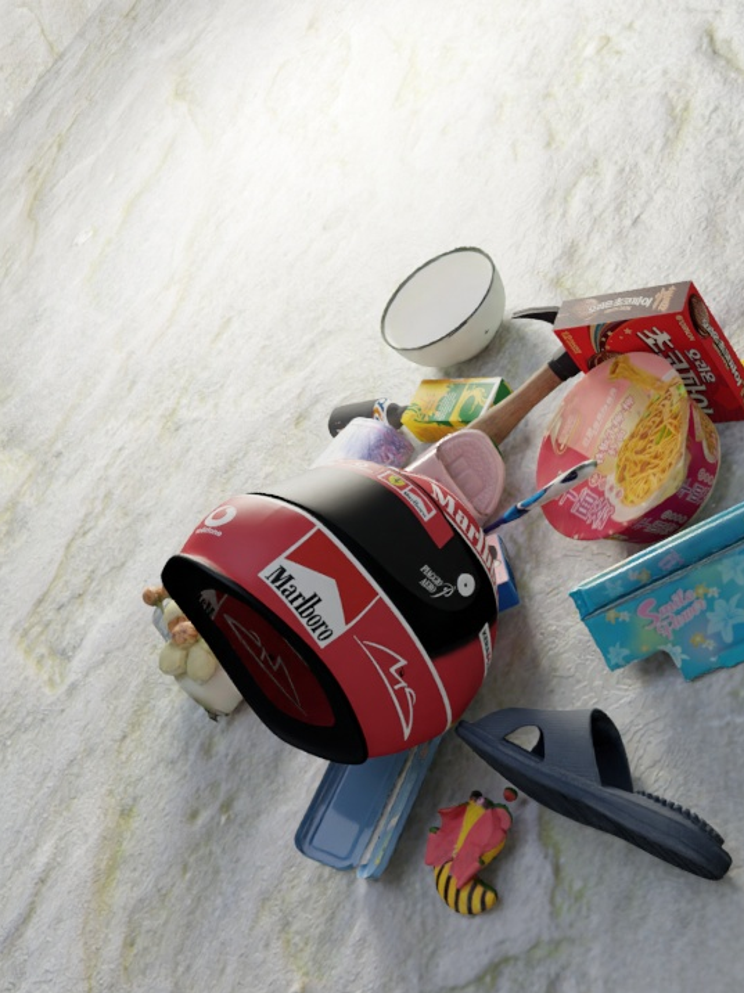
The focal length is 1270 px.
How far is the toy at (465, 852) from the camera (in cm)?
103.1
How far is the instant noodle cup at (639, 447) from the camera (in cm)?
113.9
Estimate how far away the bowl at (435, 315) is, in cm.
145.4
